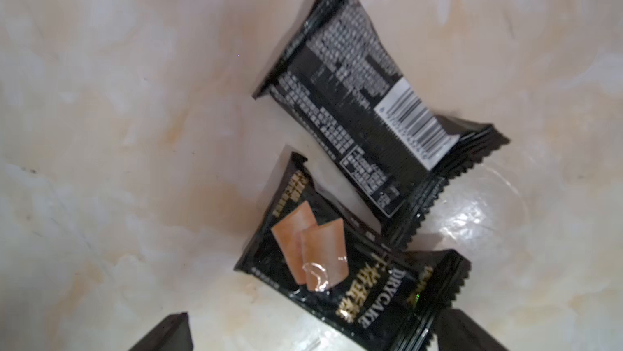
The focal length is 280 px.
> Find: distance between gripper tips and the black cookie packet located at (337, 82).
83 mm.
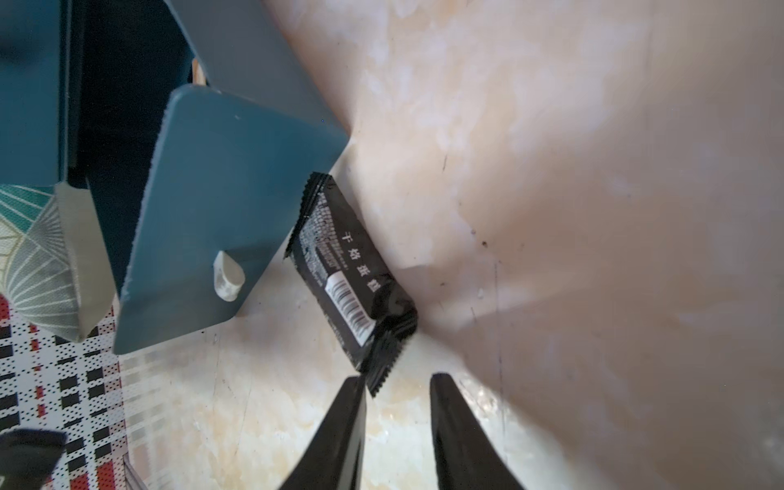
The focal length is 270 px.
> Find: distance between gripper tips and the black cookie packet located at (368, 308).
31 mm.
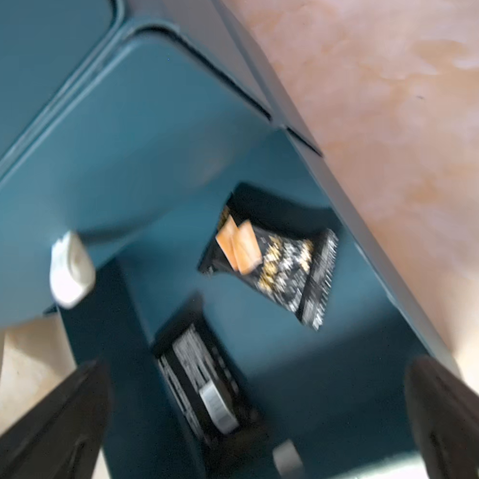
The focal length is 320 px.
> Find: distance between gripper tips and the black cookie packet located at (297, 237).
98 mm.
